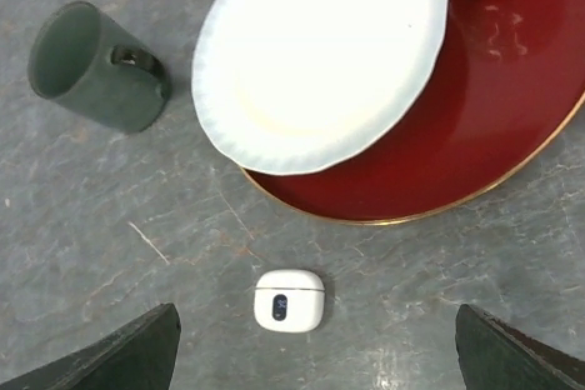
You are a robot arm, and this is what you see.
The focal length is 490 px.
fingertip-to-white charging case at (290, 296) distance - 19.6 cm
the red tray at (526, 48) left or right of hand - right
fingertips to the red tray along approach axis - 23.1 cm
